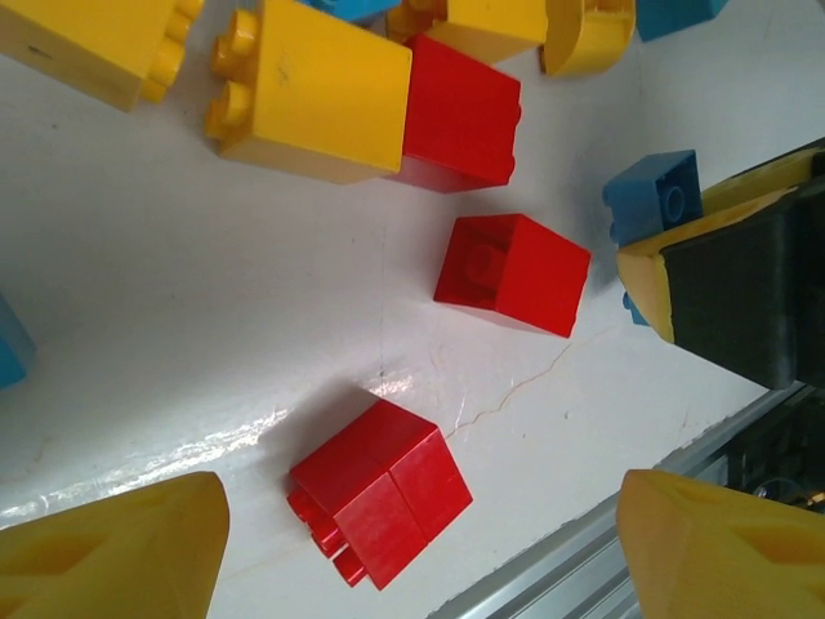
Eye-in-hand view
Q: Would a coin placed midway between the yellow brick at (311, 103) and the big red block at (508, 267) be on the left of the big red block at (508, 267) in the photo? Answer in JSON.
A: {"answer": "yes"}
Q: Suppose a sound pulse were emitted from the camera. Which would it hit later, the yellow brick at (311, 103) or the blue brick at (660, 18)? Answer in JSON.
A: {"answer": "the blue brick"}
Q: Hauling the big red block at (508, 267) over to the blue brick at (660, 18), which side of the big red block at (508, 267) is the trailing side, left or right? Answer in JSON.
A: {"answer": "left"}
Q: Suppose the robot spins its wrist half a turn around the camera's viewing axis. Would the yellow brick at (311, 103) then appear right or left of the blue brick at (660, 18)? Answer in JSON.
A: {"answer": "right"}
